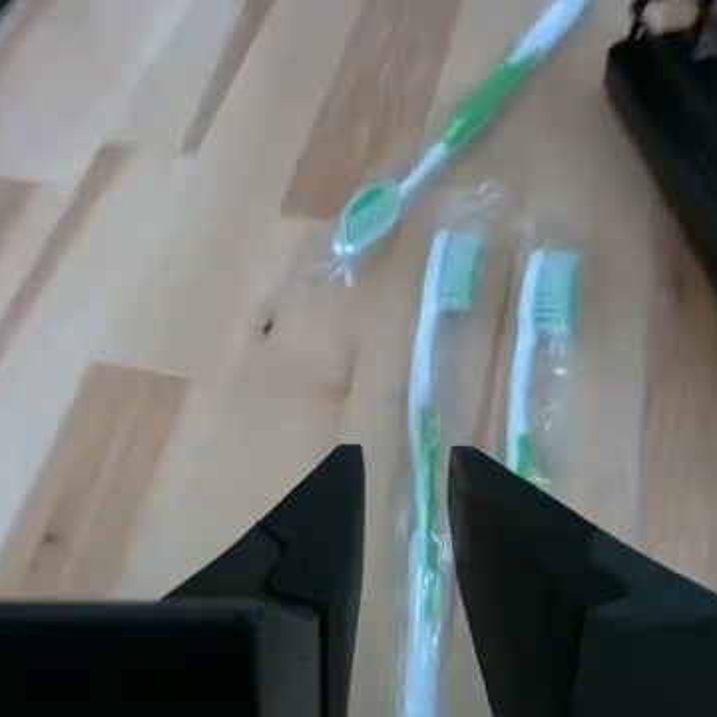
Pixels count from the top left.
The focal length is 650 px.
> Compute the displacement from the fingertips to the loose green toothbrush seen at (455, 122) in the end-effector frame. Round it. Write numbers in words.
right by three centimetres, then up by six centimetres, then forward by eighteen centimetres
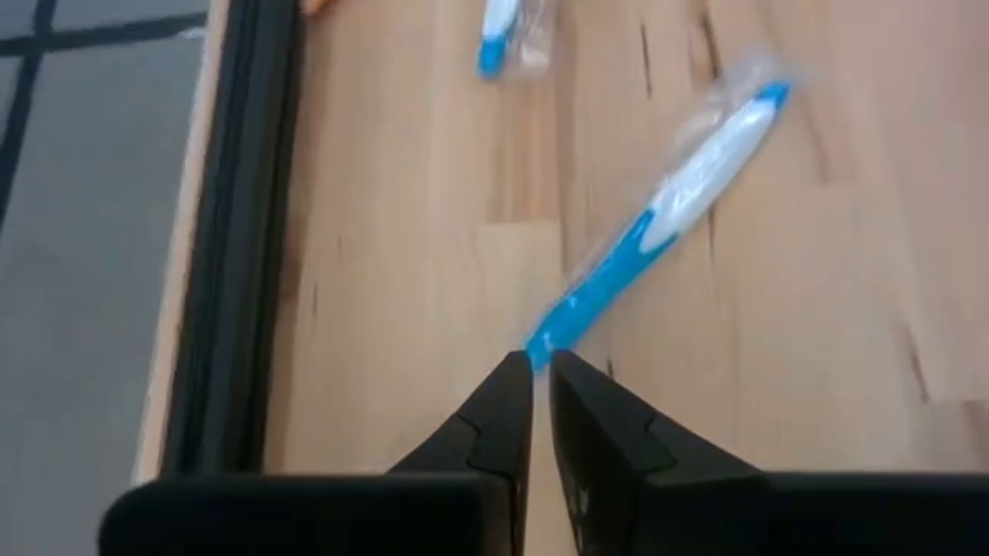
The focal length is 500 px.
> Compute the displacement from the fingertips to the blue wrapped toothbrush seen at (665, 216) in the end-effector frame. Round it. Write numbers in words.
right by four centimetres, then up by two centimetres, then forward by five centimetres
